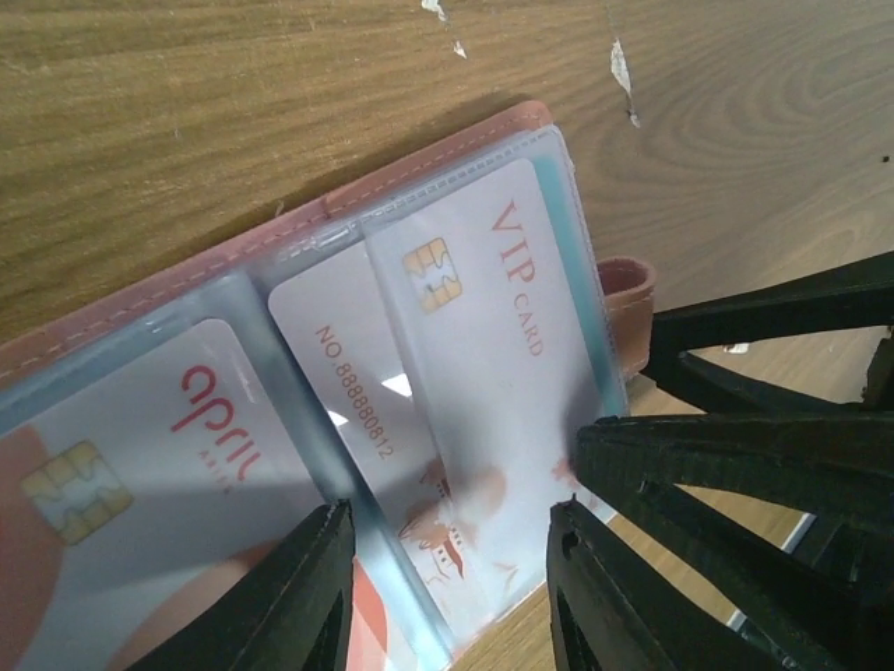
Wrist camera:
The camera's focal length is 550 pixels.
From the camera's view, is the gripper positioned to the right of the numbered card seen at <342, 399>?
=> yes
From the camera's view, compared with the VIP card seen at <489, 351>, is the numbered card seen at <342, 399> right or left?
=> left
